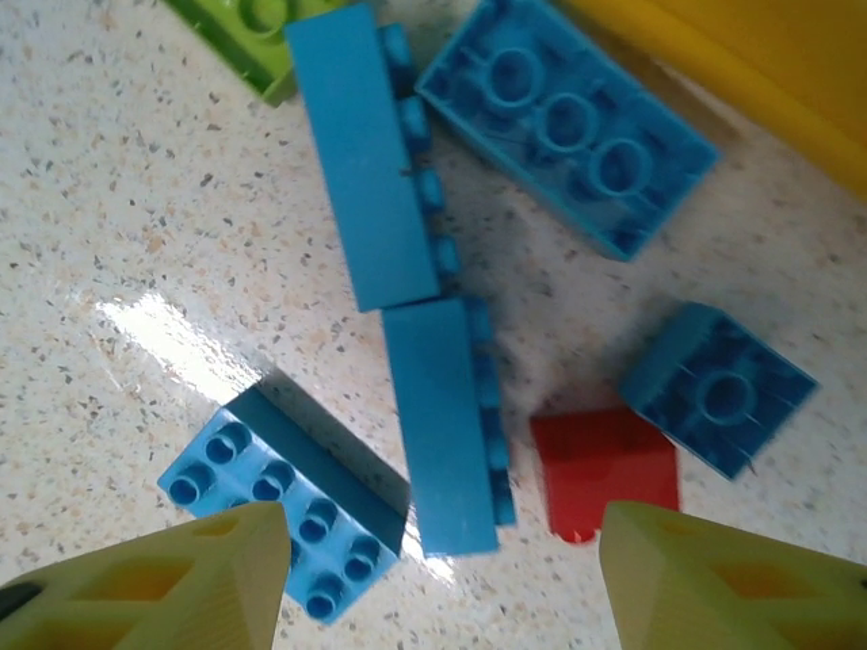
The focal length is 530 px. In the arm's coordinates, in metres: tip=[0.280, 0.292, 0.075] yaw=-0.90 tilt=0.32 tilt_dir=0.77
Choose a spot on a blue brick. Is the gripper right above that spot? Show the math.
Blue brick: pixel (524, 87)
Where the gripper would land: (447, 456)
Offset right in the picture ≈ 0.019 m
Offset up in the picture ≈ 0.085 m
Picture right, in the arm's axes = (cos(yaw), sin(yaw)) = (cos(-0.90), sin(-0.90)) = (0.622, -0.783)
Picture up, in the arm's axes = (-sin(yaw), cos(yaw)) = (0.783, 0.622)
Move = offset right × picture right + offset up × picture up = 0.019 × (0.622, -0.783) + 0.085 × (0.783, 0.622) = (0.078, 0.038) m
Goal = tip + move = (0.280, 0.292) + (0.078, 0.038) = (0.358, 0.330) m
Length of the move = √(0.078² + 0.038²) = 0.087 m
Lined up (within 0.02 m)? 0.087 ≥ 0.02, so no
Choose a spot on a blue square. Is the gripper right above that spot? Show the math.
Blue square: pixel (709, 382)
Where the gripper would land: (447, 456)
Offset right in the picture ≈ 0.064 m
Offset up in the picture ≈ 0.015 m
Picture right, in the arm's axes = (cos(yaw), sin(yaw)) = (cos(-0.90), sin(-0.90)) = (0.622, -0.783)
Picture up, in the arm's axes = (-sin(yaw), cos(yaw)) = (0.783, 0.622)
Move = offset right × picture right + offset up × picture up = 0.064 × (0.622, -0.783) + 0.015 × (0.783, 0.622) = (0.052, -0.041) m
Goal = tip + move = (0.280, 0.292) + (0.052, -0.041) = (0.332, 0.251) m
Length of the move = √(0.052² + (-0.041)²) = 0.066 m
Lined up (within 0.02 m)? 0.066 ≥ 0.02, so no
